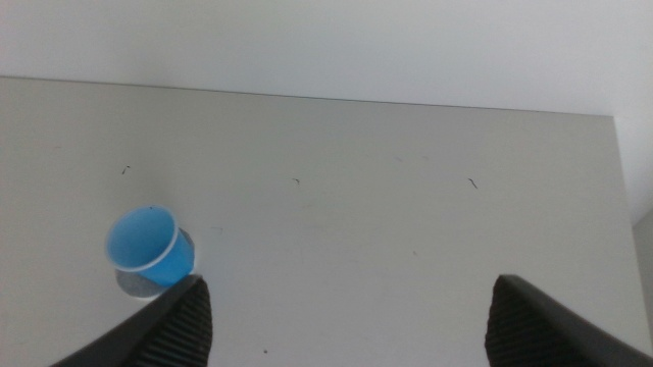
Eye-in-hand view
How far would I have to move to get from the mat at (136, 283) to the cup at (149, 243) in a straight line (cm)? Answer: Around 4.7 cm.
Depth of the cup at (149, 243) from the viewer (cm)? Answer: Its depth is about 48.7 cm.
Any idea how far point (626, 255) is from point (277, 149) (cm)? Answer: Just about 41.9 cm.
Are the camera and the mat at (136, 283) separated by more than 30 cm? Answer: yes
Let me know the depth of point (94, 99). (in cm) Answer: Roughly 64.4 cm from the viewpoint.
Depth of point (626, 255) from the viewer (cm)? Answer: Depth: 48.5 cm.
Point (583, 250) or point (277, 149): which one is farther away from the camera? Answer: point (277, 149)
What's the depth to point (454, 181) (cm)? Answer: Roughly 55.9 cm.
